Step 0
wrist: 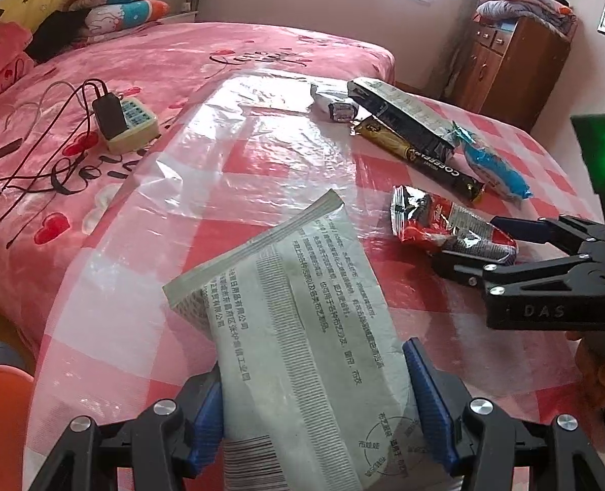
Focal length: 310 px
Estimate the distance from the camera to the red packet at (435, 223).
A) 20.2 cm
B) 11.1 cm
A) 20.2 cm
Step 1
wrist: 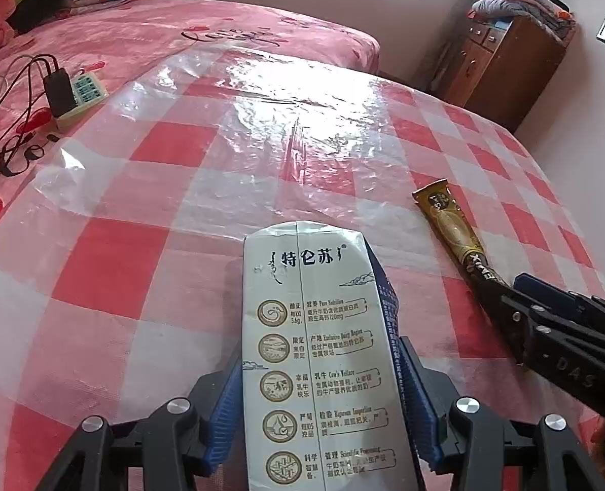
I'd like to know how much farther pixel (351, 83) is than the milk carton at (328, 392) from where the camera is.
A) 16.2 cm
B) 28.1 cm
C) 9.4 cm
B) 28.1 cm
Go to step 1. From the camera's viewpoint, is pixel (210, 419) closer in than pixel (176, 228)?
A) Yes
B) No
A) Yes
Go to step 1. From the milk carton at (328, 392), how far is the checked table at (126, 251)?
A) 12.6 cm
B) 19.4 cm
A) 12.6 cm
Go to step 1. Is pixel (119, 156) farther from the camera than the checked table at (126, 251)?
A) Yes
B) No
A) Yes
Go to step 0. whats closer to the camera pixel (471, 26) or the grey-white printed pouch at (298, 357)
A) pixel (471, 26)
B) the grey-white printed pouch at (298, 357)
B) the grey-white printed pouch at (298, 357)
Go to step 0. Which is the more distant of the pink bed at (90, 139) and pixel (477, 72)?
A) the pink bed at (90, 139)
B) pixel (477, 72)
B) pixel (477, 72)
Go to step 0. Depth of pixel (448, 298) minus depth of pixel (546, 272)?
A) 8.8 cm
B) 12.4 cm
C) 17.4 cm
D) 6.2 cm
D) 6.2 cm
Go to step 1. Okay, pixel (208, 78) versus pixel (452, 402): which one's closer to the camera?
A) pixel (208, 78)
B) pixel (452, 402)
B) pixel (452, 402)
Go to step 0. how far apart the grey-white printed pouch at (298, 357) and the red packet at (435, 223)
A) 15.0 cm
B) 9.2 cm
A) 15.0 cm
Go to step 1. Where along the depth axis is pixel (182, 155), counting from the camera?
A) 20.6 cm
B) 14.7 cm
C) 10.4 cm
A) 20.6 cm
